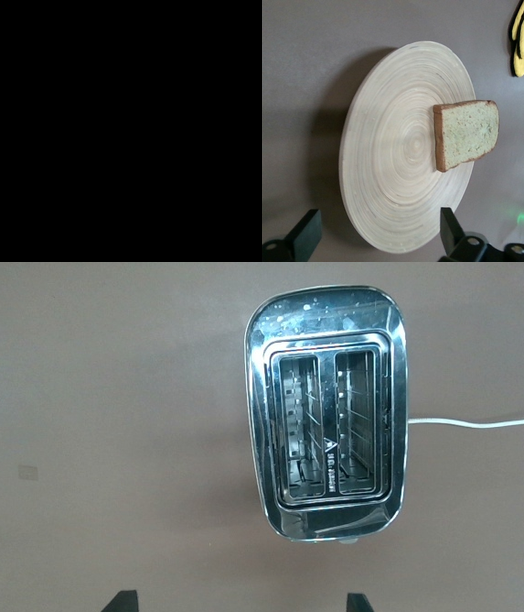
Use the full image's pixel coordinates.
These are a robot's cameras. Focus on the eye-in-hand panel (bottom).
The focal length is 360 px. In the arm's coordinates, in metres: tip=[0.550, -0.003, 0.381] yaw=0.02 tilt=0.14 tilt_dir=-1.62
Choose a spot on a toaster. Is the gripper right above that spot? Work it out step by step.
Toaster: pixel (327, 462)
Where the gripper would land: (258, 480)
Gap right in the image ≈ 0.069 m
Gap up in the image ≈ 0.019 m
Image right, in the arm's axes = (cos(yaw), sin(yaw)) = (cos(0.02), sin(0.02)) = (1.000, 0.020)
Image up, in the arm's axes = (-sin(yaw), cos(yaw)) = (-0.020, 1.000)
Move = gap right × image right + gap up × image up = 0.069 × (1.000, 0.020) + 0.019 × (-0.020, 1.000) = (0.069, 0.020) m
New position = tip + move = (0.550, -0.003) + (0.069, 0.020) = (0.619, 0.017) m
Length of the move = √(0.069² + 0.020²) = 0.072 m
Lined up (within 0.02 m)? 0.072 ≥ 0.02, so no
